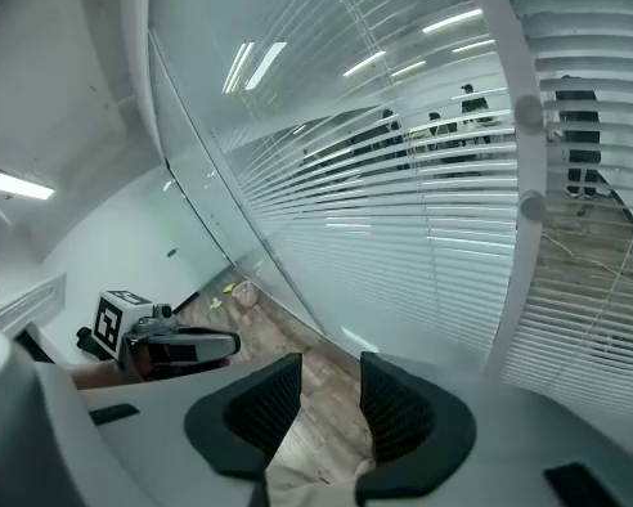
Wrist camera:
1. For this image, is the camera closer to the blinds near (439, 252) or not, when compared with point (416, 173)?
nope
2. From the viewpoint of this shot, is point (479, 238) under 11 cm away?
nope
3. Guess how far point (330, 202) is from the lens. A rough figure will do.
47 cm
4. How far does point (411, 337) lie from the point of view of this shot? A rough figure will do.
58 cm
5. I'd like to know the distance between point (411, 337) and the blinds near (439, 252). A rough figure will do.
40 cm
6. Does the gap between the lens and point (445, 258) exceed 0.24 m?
yep
